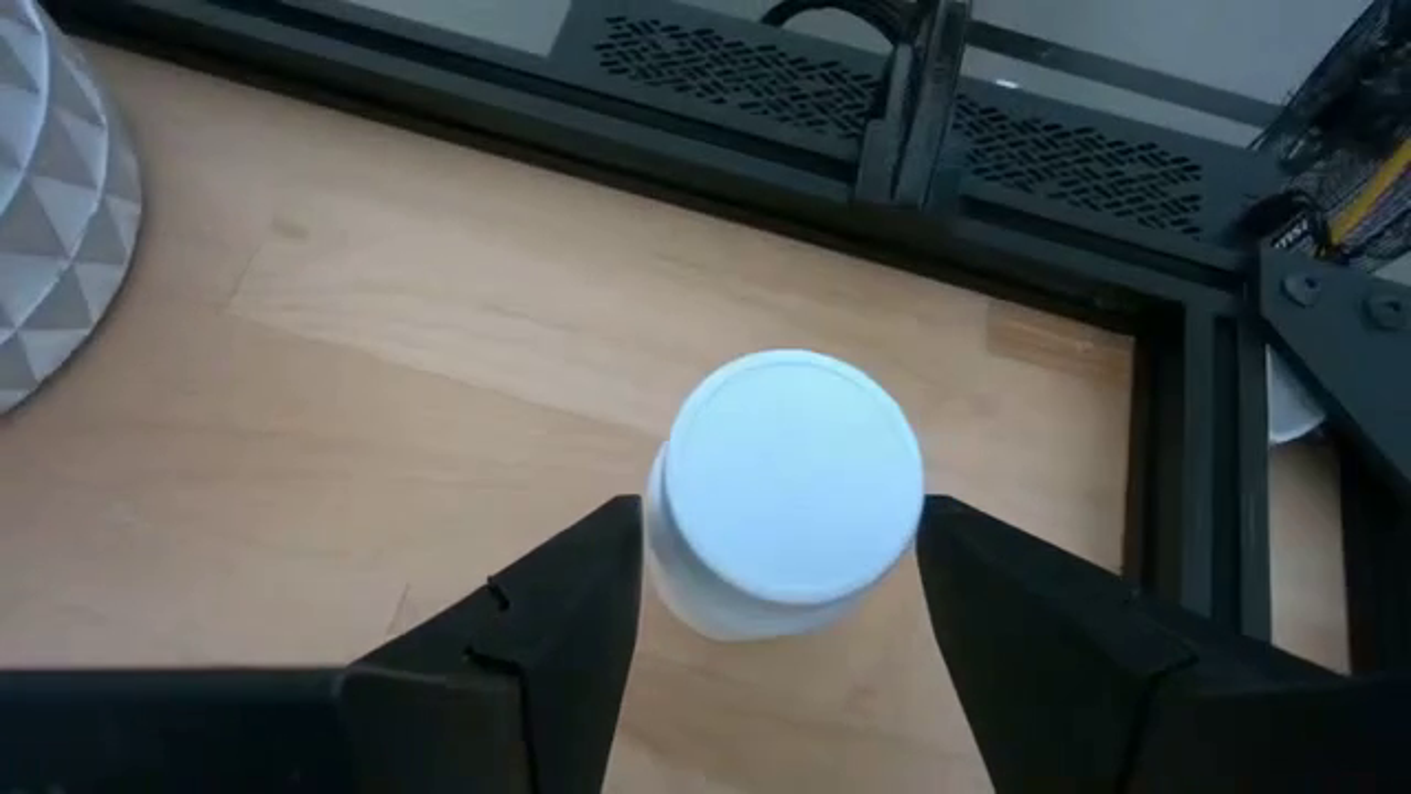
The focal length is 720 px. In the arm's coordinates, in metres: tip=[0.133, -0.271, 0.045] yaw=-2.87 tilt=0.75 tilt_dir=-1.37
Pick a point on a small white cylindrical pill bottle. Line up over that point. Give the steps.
Small white cylindrical pill bottle: at (796, 477)
Going straight down, the gripper lands at: (776, 522)
Gap right in the picture ≈ 0.000 m
Gap up in the picture ≈ 0.002 m
Picture right, in the arm's axes = (cos(yaw), sin(yaw)) = (cos(-2.87), sin(-2.87)) = (-0.963, -0.268)
Picture up, in the arm's axes = (-sin(yaw), cos(yaw)) = (0.268, -0.963)
Move = gap right * picture right + gap up * picture up = 0.000 * (-0.963, -0.268) + 0.002 * (0.268, -0.963) = (0.001, -0.002) m
New position = tip + move = (0.133, -0.271) + (0.001, -0.002) = (0.134, -0.273) m
Length of the move = sqrt(0.001^2 + (-0.002)^2) = 0.002 m
Already lined up (within 0.02 m)? 0.002 < 0.02, so yes
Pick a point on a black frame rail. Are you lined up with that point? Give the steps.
Black frame rail: at (885, 232)
Going straight down, the gripper lands at: (776, 522)
Gap right in the picture ≈ 0.036 m
Gap up in the picture ≈ 0.082 m
Picture right, in the arm's axes = (cos(yaw), sin(yaw)) = (cos(-2.87), sin(-2.87)) = (-0.963, -0.268)
Picture up, in the arm's axes = (-sin(yaw), cos(yaw)) = (0.268, -0.963)
Move = gap right * picture right + gap up * picture up = 0.036 * (-0.963, -0.268) + 0.082 * (0.268, -0.963) = (-0.013, -0.089) m
New position = tip + move = (0.133, -0.271) + (-0.013, -0.089) = (0.120, -0.360) m
Length of the move = sqrt((-0.013)^2 + (-0.089)^2) = 0.090 m
Lined up (within 0.02 m)? 0.090 >= 0.02, so no
